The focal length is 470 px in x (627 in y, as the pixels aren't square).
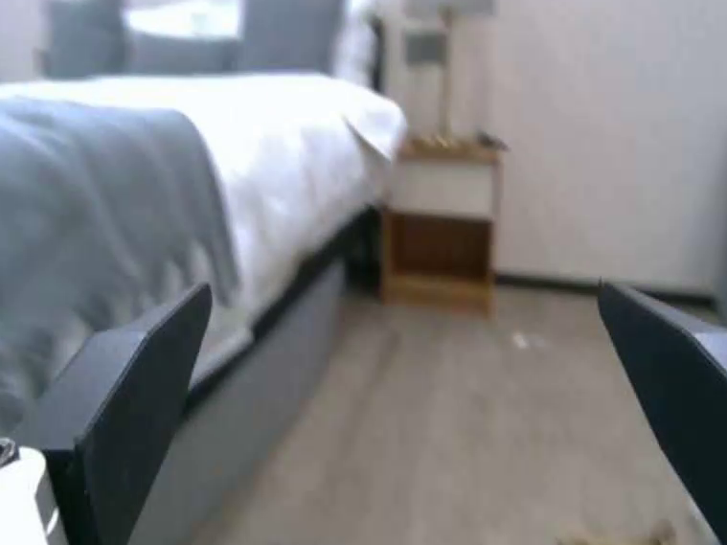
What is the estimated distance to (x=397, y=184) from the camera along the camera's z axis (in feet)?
5.488

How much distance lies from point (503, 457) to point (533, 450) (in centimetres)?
7.8

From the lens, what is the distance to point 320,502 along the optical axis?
900 millimetres

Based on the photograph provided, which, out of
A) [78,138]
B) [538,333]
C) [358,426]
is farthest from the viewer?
[538,333]

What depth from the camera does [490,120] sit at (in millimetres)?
1870

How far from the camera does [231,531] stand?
0.838 meters

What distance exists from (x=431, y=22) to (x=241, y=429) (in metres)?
1.433

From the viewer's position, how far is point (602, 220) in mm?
1825

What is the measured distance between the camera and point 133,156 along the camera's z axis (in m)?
0.556

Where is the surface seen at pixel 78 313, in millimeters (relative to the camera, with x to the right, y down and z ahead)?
(-287, 31, 467)

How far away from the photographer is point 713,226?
1.728 metres

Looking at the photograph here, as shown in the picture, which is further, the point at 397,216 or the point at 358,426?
the point at 397,216

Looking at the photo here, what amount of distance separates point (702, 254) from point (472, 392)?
114.2 cm

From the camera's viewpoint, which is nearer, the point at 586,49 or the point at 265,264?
the point at 265,264

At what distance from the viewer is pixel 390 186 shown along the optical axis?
66.14 inches

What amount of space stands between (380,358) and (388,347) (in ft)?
0.236

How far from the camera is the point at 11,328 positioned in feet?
1.329

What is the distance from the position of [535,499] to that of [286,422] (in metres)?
0.555

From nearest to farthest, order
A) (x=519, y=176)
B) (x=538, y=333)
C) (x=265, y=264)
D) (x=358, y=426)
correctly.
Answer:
(x=265, y=264) < (x=358, y=426) < (x=538, y=333) < (x=519, y=176)

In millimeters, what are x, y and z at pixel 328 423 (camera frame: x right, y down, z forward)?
(-86, 274, 1125)

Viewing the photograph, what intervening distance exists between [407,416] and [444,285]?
67.0cm

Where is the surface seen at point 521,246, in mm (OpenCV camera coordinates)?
(648, -80, 1926)

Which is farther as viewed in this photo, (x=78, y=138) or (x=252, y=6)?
(x=252, y=6)
